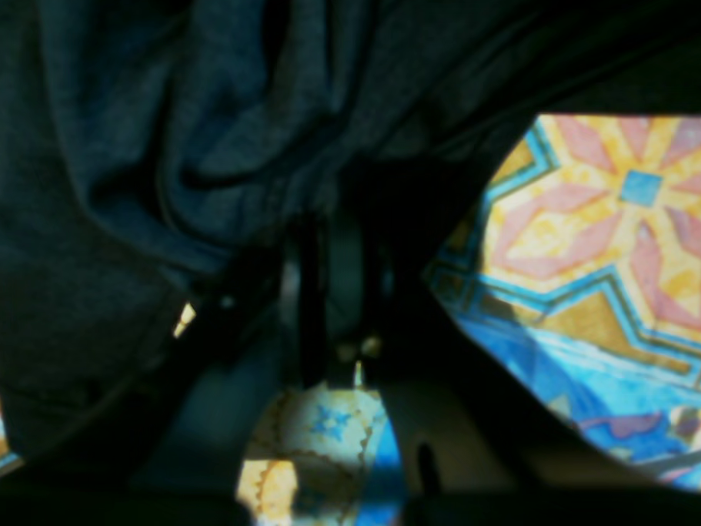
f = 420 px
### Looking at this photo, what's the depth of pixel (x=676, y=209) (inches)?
4 in

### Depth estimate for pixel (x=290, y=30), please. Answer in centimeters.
10 cm

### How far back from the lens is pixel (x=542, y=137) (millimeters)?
104 mm

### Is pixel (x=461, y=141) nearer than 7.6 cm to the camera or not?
no

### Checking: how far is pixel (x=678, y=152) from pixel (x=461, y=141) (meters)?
0.05 m

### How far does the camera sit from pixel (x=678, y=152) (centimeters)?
10 cm

